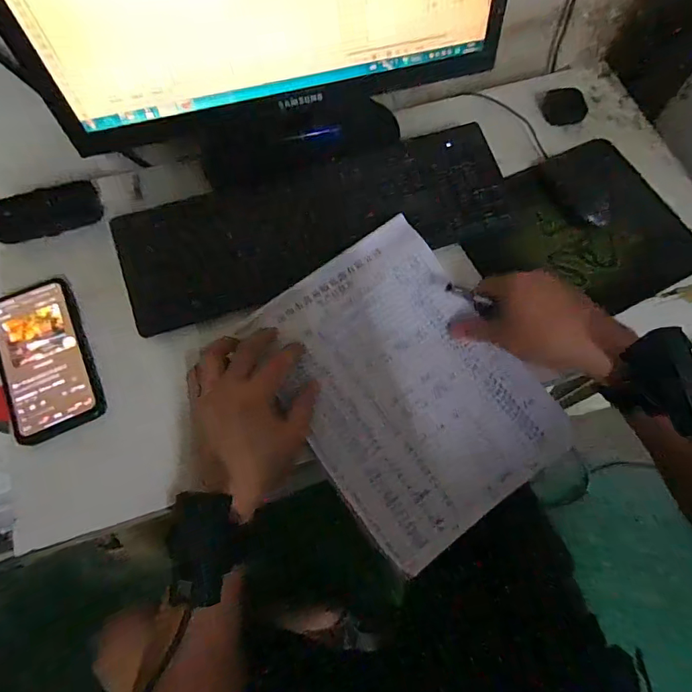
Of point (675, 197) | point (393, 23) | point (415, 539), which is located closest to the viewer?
point (415, 539)

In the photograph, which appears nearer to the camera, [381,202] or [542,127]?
[381,202]

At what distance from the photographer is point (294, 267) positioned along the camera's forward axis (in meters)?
0.476

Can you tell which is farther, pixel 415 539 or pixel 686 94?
pixel 686 94

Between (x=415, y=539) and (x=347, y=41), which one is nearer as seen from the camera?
(x=415, y=539)

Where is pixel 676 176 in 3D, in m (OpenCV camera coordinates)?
(0.403, -0.205, 0.512)

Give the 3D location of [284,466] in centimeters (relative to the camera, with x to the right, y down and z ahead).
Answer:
(-5.3, 10.8, 38.9)

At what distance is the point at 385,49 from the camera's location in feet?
1.451

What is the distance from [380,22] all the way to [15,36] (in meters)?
0.303

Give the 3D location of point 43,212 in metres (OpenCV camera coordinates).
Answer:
(-0.332, -0.146, 0.510)

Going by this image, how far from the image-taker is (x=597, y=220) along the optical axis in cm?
48.2

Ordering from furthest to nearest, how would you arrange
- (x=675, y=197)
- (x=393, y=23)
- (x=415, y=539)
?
(x=675, y=197), (x=393, y=23), (x=415, y=539)

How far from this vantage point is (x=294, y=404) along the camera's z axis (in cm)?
41.9

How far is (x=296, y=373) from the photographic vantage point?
432mm

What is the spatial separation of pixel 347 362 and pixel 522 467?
19.7cm

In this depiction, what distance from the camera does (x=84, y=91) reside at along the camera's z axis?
1.327 ft

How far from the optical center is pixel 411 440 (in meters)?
0.413

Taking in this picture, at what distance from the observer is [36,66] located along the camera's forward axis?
1.256 ft

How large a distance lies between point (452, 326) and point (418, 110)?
1.077ft

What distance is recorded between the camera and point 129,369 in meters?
0.453

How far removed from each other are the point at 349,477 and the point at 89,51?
1.400 feet

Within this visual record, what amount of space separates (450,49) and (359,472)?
0.444 metres

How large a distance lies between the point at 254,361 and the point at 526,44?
61.2 cm
